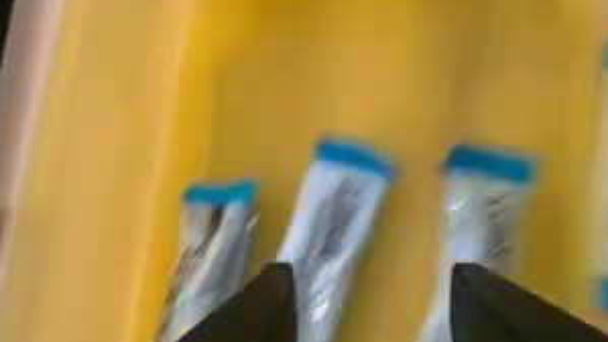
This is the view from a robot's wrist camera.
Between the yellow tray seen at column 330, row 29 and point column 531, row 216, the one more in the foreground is point column 531, row 216.
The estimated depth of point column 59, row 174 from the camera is 9.7 in.
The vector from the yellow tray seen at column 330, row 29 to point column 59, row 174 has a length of 4.9 in.
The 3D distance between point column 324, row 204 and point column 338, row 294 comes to 1.3 in.
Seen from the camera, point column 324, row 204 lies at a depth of 9.5 in.
